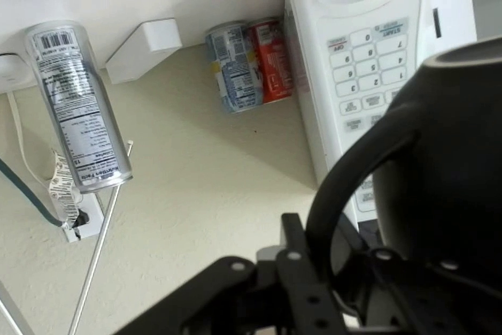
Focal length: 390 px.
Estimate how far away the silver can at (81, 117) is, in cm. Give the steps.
Real size: about 15.1 cm
Endpoints: (49, 22), (105, 187)
Size in pixels = sqrt((105 - 49)^2 + (187 - 22)^2) = 174 px
Depth = focal length * real size / size in pixels = 390 * 15.1 / 174 = 33.8 cm
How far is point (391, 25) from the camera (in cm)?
30.5
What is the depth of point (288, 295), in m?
0.10
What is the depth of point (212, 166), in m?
0.69
